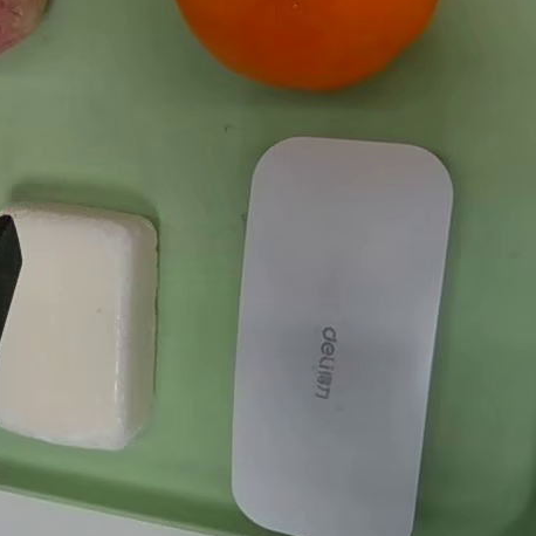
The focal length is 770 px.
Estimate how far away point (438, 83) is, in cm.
24.1
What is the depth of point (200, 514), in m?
0.289
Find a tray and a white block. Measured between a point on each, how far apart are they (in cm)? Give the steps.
Tray: pixel (114, 123), depth ≈ 28.1 cm
White block: pixel (73, 371), depth ≈ 26.8 cm
Offset in the image plane ≈ 9.0 cm
Depth offset = 28.1 - 26.8 = 1.3 cm
Total distance = √(offset in the image plane² + depth offset²) = √(9.0² + 1.3²) = 9.1 cm
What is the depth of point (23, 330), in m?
0.272
